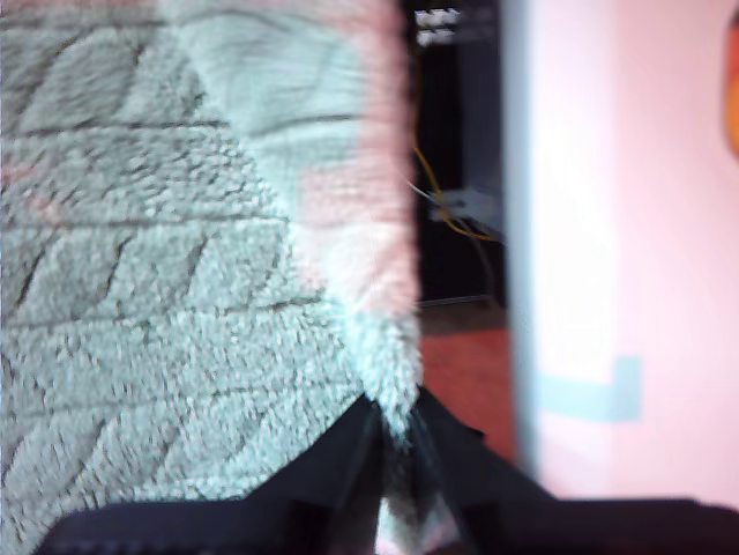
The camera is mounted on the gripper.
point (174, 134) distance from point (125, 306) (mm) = 38
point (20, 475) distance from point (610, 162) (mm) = 156
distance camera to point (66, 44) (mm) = 106
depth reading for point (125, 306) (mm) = 114
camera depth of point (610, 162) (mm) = 125
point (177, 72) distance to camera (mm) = 108
